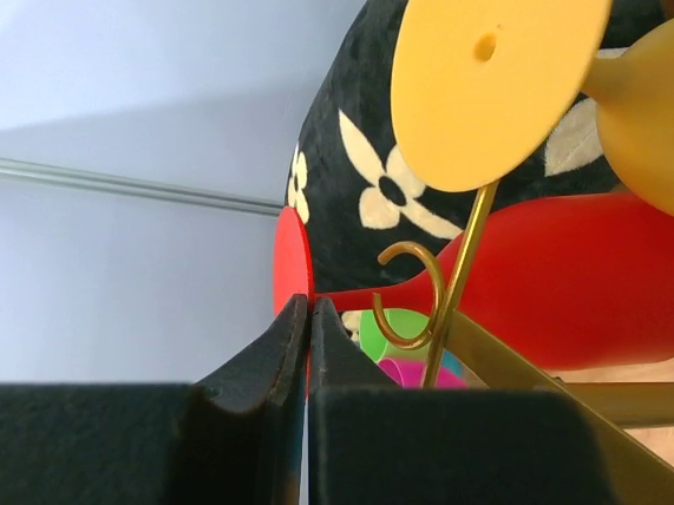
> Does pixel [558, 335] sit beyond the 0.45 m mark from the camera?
Nope.
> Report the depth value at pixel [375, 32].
0.427 m.
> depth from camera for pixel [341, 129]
0.481 m.
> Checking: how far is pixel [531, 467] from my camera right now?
0.030 m.
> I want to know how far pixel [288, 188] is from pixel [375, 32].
0.310 m.
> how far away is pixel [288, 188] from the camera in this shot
0.696 m.
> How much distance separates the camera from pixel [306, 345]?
0.107 m.
